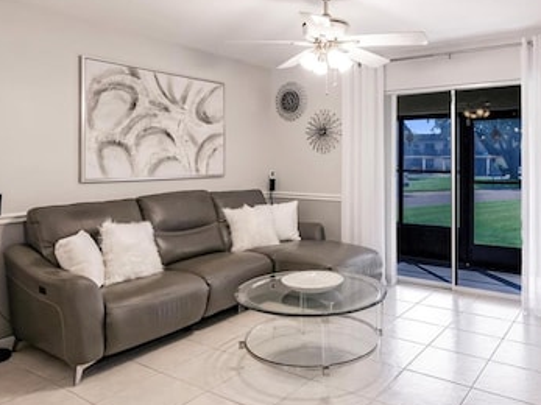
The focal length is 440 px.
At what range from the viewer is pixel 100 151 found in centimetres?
400

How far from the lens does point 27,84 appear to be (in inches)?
140

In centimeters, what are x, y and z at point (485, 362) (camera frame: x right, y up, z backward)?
(145, -107, -284)

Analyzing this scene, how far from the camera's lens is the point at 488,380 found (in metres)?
2.60

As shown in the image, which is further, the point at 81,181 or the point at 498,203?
the point at 498,203

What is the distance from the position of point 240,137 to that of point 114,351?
2.80 meters

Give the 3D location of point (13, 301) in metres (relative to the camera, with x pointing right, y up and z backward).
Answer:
(-1.76, -0.67, -3.47)

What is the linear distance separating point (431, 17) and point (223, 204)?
2.70 metres

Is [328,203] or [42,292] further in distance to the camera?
[328,203]

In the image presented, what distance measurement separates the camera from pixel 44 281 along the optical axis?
10.0ft

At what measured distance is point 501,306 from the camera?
3882 mm

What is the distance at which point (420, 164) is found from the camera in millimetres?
4888

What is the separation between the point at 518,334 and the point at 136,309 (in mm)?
2805

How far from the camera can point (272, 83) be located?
17.8 feet

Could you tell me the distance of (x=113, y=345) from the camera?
3016 mm

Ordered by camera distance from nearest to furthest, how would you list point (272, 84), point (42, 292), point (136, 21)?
point (42, 292), point (136, 21), point (272, 84)

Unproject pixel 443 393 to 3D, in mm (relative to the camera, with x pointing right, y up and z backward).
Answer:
(1013, -1096, -2507)

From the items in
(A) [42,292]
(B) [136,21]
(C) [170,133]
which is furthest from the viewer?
(C) [170,133]

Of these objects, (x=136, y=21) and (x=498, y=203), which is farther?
(x=498, y=203)

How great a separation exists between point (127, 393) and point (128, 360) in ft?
1.51

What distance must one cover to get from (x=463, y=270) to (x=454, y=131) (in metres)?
1.77

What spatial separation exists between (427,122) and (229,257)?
2.65 metres

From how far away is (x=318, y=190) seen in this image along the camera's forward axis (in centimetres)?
517
